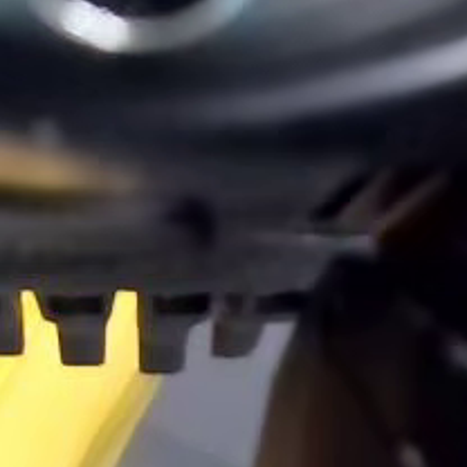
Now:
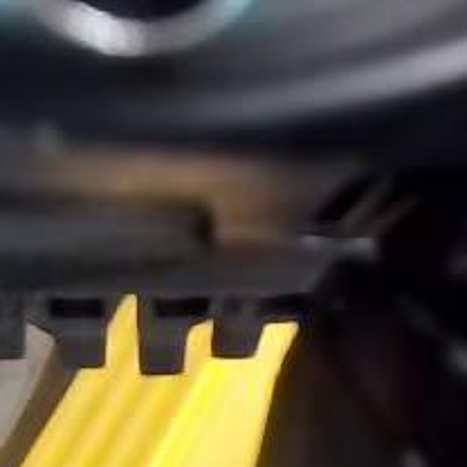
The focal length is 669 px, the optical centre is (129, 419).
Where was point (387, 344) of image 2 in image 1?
on the gripper
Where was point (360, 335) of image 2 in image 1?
on the gripper
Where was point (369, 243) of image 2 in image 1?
on the gripper
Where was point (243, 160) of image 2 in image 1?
on the gripper
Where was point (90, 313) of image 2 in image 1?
on the gripper
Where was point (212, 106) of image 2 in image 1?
on the gripper
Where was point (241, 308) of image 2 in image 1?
on the gripper
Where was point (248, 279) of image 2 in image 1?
on the gripper
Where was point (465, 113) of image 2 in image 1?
on the gripper
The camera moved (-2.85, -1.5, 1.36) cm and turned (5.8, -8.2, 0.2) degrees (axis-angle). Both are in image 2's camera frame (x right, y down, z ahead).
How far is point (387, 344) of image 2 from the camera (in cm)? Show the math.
Same point in image 1: it moves with the camera, so can't triangulate
Estimated depth ≈ 5.1 cm
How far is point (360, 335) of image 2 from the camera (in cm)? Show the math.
Same point in image 1: it moves with the camera, so can't triangulate
Estimated depth ≈ 5.4 cm
